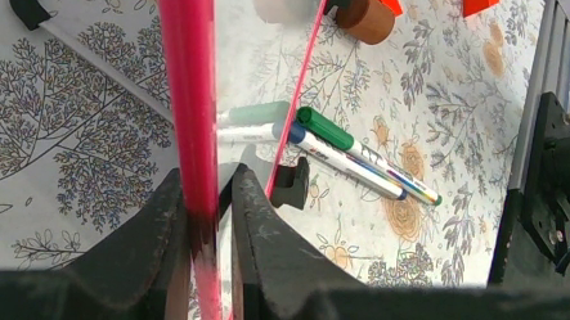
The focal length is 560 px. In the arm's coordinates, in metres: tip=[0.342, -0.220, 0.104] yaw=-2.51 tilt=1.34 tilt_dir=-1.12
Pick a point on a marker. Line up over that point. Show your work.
Marker: at (303, 138)
Where the gripper would land: (64, 234)
Error right in the image ≈ 0.130 m
Error up in the image ≈ 0.068 m
Image right, in the arm's axes = (cos(yaw), sin(yaw)) = (cos(-2.51), sin(-2.51)) = (-0.807, -0.590)
Image up, in the arm's axes = (-sin(yaw), cos(yaw)) = (0.590, -0.807)
Move = error right · image right + error up · image up = 0.130 · (-0.807, -0.590) + 0.068 · (0.590, -0.807) = (-0.065, -0.132) m
Goal = tip + move = (0.342, -0.220) + (-0.065, -0.132) = (0.277, -0.352) m
Distance to move = √((-0.065)² + (-0.132)²) = 0.147 m
Lined up already (within 0.02 m)? 0.147 ≥ 0.02, so no
